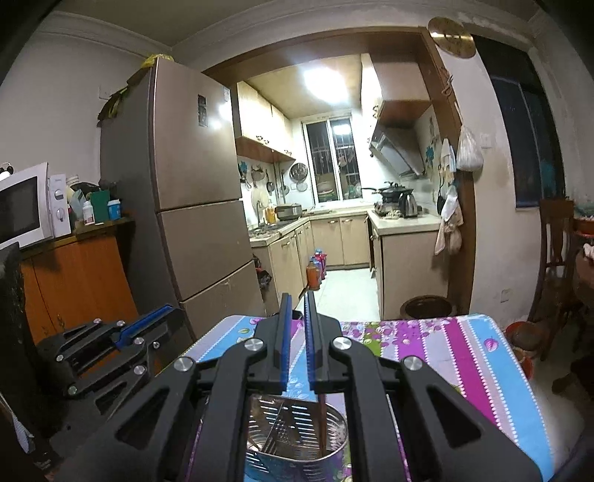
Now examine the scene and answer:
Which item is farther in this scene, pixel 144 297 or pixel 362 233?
pixel 362 233

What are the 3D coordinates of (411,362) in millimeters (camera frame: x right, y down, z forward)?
(39, 41, 65)

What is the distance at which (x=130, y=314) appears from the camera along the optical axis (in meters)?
0.742

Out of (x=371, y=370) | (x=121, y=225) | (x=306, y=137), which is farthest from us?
(x=306, y=137)

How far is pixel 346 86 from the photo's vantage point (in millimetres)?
2167

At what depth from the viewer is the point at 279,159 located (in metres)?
3.024

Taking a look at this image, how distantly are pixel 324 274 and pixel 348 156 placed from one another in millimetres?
1810

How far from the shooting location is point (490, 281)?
1.045 meters

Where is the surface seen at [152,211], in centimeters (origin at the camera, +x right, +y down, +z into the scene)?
(-55.5, -13.0, 72.9)

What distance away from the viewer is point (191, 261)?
2.743 feet

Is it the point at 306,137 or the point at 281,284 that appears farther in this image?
the point at 306,137

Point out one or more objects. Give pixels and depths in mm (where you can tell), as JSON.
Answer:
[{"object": "orange cabinet", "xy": [74, 282]}, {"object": "kitchen doorway", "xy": [342, 223], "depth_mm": 2934}, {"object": "microwave", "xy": [22, 208]}, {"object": "brown chopstick", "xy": [321, 419]}, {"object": "flowered tablecloth", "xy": [464, 356], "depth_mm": 327}, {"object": "tall fridge", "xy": [193, 185], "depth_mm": 860}]

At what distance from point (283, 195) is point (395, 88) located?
2.452 m

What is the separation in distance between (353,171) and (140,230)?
10.161ft

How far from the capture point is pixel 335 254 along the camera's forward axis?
10.073 feet

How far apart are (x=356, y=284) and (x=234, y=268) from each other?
5.948 feet

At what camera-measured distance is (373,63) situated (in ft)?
3.813

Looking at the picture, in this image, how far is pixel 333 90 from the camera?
2268mm
